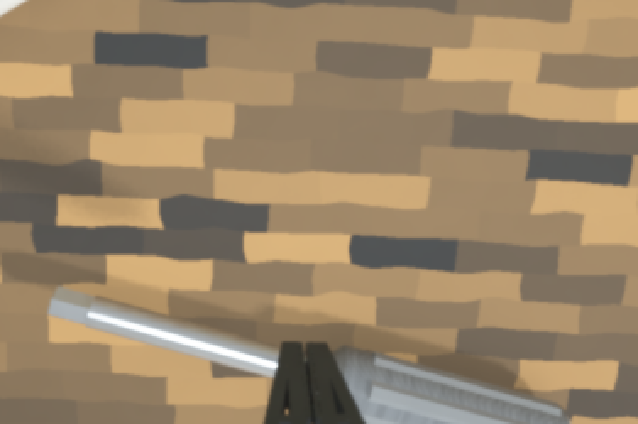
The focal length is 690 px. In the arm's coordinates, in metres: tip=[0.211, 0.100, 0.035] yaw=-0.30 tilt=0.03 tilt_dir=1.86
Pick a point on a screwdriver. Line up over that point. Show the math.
Screwdriver: at (373, 384)
Going straight down, the gripper lands at: (298, 293)
Gap right in the image ≈ 0.019 m
Gap up in the image ≈ -0.016 m
Image right, in the arm's axes = (cos(yaw), sin(yaw)) = (cos(-0.30), sin(-0.30)) = (0.955, -0.296)
Image up, in the arm's axes = (-sin(yaw), cos(yaw)) = (0.296, 0.955)
Move = gap right × image right + gap up × image up = 0.019 × (0.955, -0.296) + (-0.016) × (0.296, 0.955) = (0.013, -0.021) m
New position = tip + move = (0.211, 0.100) + (0.013, -0.021) = (0.224, 0.079) m
Distance to move = √(0.013² + (-0.021)²) = 0.025 m
Already lined up (within 0.02 m)? 0.025 ≥ 0.02, so no
